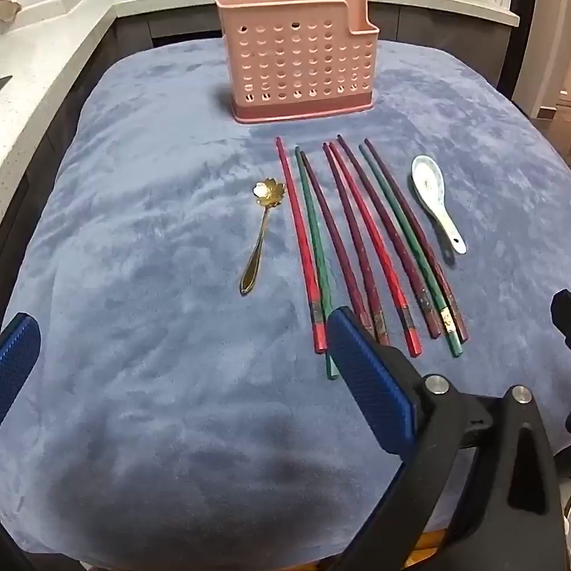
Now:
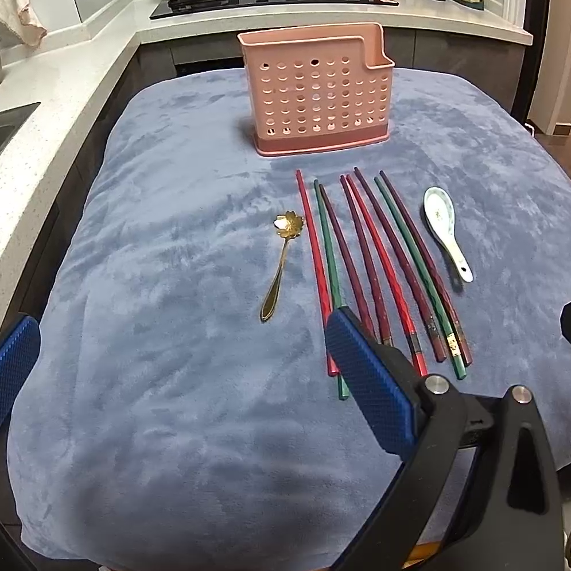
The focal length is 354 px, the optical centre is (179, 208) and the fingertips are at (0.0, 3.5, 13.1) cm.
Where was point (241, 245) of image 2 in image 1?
[219, 214]
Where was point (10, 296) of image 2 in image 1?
out of view
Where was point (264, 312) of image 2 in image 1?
[244, 284]
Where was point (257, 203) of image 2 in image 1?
[235, 171]
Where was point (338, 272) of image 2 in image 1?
[323, 243]
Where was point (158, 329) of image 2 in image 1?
[131, 304]
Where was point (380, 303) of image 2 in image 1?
[369, 275]
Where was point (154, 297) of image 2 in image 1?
[127, 270]
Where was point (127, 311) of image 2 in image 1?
[98, 285]
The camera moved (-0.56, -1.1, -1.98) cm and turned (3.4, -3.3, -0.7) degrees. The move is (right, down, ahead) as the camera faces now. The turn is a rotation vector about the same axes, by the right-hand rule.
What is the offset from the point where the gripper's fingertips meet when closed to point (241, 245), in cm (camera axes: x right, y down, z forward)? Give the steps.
In image 1: (219, 214)
Lens distortion: small
Corrected for the turn = (219, 214) rotated by (-3.4, 3.3, 0.7) degrees = (240, 236)
Disparity in y = 236 - 245 = -9 px, too small to triangulate
Depth ~ 33.2 cm
Right of the camera = (x - centre x) * depth / focal length = (241 - 179) * 33.2 / 354 = 5.8 cm
Down from the camera = (y - centre y) * depth / focal length = (245 - 208) * 33.2 / 354 = 3.5 cm
Offset = (right, down, depth) - fingertips = (5.8, 3.5, 33.2) - (0.0, 3.5, 13.1) = (5.8, 0.0, 20.1) cm
Between the fingers? no
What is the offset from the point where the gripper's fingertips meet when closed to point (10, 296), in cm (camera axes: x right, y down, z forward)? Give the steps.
In image 1: out of view, so can't triangulate
Depth ~ 32.4 cm
Right of the camera ~ -17.3 cm
Down from the camera ~ 8.9 cm
Offset = (right, down, depth) - fingertips = (-17.3, 8.9, 32.4) - (0.0, 3.5, 13.1) = (-17.3, 5.4, 19.3) cm
Between the fingers? no
